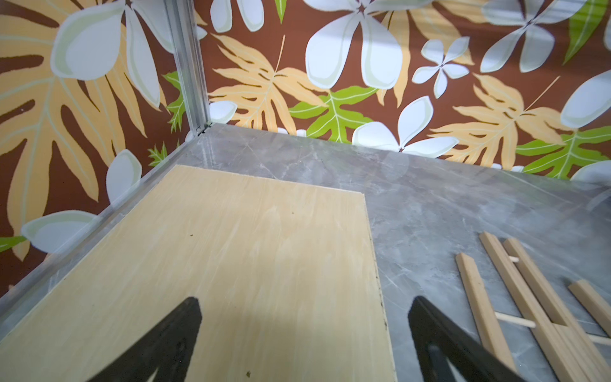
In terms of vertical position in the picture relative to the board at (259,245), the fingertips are further down.
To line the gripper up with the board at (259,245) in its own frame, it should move 51 mm to the left and 79 mm down.
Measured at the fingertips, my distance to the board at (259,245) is 162 mm.
